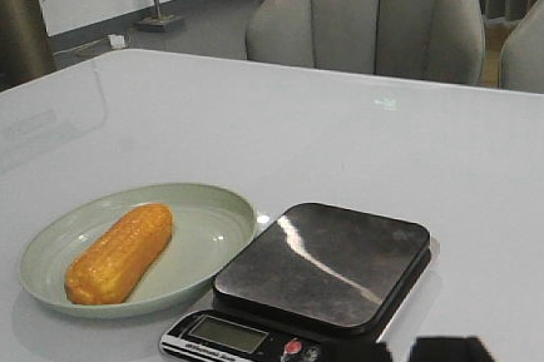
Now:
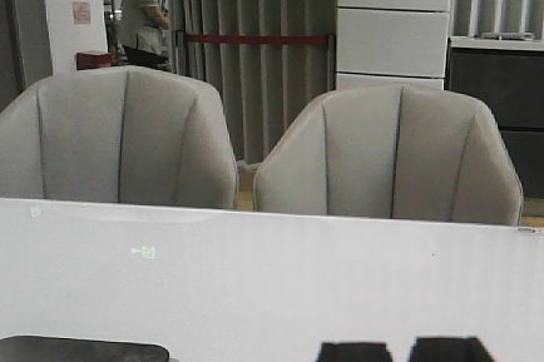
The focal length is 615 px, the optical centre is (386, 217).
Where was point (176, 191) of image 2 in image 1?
[425, 59]
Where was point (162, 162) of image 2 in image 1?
[414, 30]
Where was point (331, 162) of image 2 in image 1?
out of view
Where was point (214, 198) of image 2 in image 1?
[461, 69]
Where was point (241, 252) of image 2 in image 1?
[487, 133]
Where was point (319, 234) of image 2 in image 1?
out of view
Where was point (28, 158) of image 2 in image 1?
[301, 25]
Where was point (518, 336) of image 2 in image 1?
out of view
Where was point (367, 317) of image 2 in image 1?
out of view
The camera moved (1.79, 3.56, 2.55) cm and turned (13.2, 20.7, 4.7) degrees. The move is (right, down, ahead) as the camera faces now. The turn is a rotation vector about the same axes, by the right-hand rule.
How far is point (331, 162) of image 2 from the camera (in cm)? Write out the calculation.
Same point in image 1: out of view, so can't triangulate
Estimated depth ~ 117.5 cm
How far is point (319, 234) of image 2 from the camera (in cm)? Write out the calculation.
Same point in image 1: out of view, so can't triangulate
Estimated depth ~ 82.6 cm
